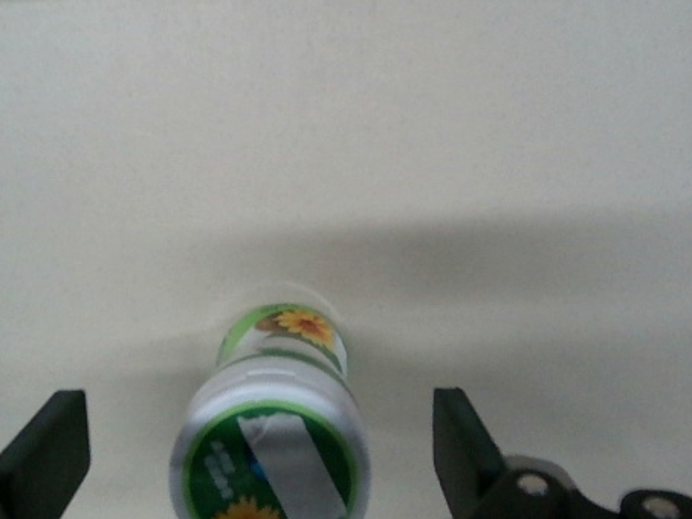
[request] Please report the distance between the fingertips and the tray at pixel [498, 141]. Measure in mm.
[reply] Around 135 mm to the tray at pixel [498, 141].
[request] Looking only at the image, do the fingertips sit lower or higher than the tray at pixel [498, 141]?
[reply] The fingertips are lower in the image.
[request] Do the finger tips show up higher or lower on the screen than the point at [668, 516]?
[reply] In the photo, the finger tips appear higher than the point at [668, 516].
